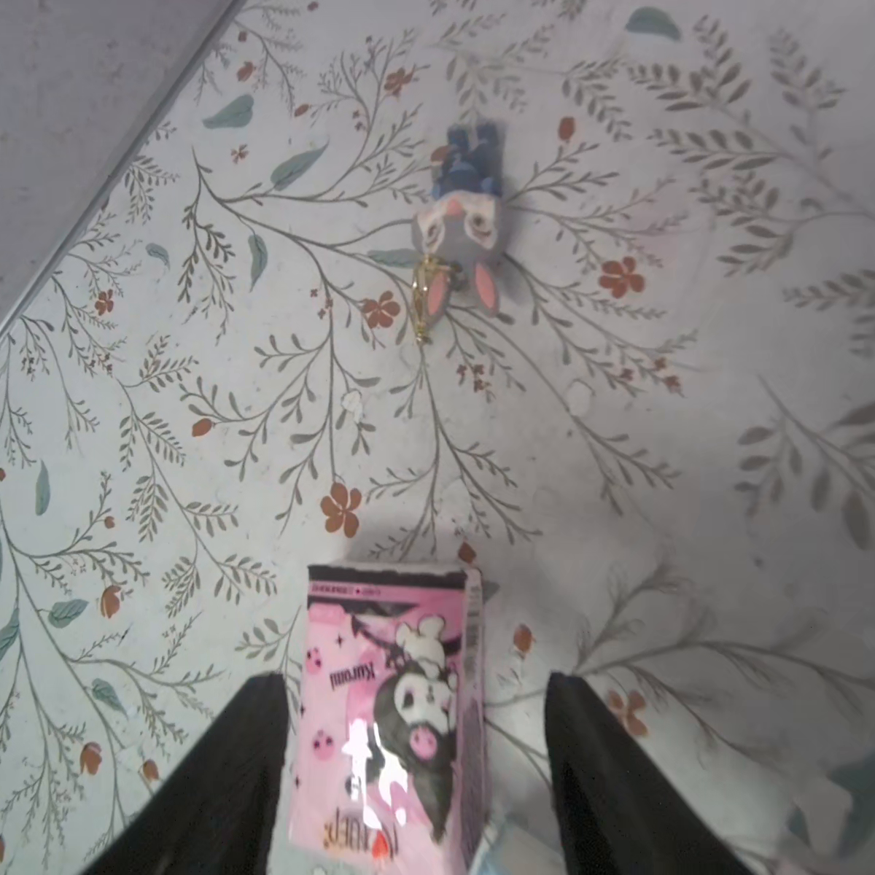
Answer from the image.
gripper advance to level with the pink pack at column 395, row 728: 0.02 meters
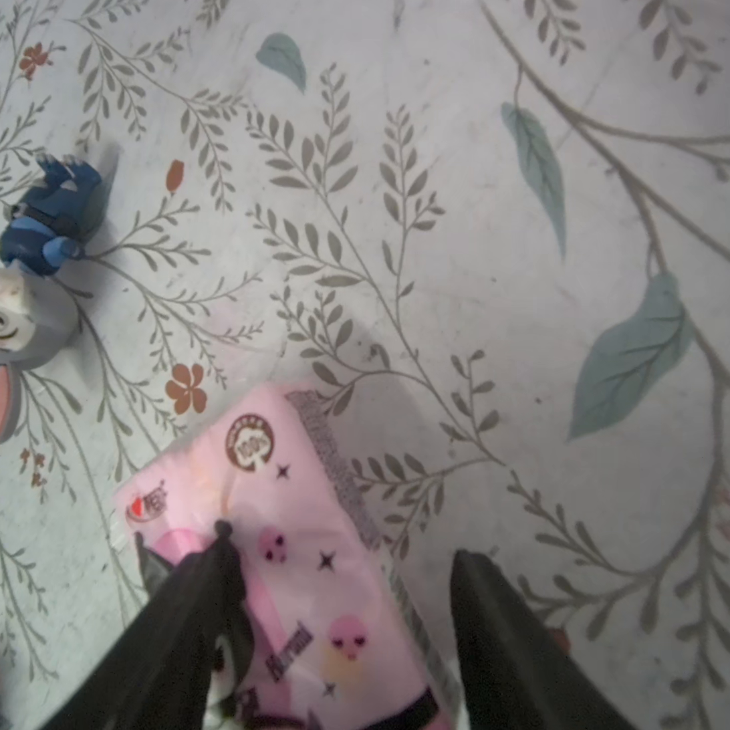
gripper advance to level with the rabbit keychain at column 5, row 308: 0.05 meters
